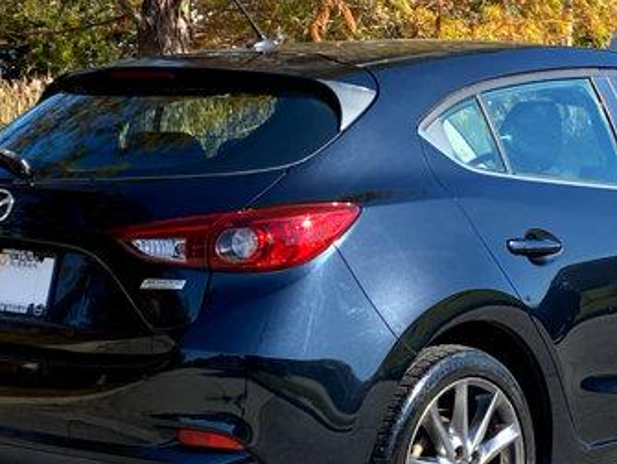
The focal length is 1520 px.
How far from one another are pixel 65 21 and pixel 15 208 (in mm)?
9878

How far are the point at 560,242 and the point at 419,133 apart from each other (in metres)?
0.58

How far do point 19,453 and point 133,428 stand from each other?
0.40 m

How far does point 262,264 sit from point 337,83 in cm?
73

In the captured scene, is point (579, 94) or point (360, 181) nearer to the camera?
point (360, 181)

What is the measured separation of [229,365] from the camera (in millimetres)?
3977

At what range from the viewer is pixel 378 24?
10358 millimetres

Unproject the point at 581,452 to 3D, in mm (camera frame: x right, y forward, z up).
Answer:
(876, 4822, -708)

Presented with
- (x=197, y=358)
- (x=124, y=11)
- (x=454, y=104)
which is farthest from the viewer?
(x=124, y=11)

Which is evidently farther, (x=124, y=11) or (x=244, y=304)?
(x=124, y=11)

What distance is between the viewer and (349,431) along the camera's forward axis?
13.4ft

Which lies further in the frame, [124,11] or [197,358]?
[124,11]

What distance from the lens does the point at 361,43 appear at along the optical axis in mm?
5334

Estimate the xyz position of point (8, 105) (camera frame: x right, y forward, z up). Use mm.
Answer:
(-1816, 9364, 763)

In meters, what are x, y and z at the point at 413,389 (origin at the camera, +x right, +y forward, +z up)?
(0.29, 4.22, -0.44)

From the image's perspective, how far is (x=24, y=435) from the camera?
4274mm

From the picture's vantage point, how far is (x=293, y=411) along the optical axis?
401 centimetres

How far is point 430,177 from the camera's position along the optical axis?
4.48 meters

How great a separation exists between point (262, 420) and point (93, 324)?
1.81 feet

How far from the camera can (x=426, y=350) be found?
433cm

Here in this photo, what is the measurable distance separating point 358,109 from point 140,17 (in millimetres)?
5765

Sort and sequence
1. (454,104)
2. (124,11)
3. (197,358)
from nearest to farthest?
(197,358) → (454,104) → (124,11)

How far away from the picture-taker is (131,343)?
4.09m
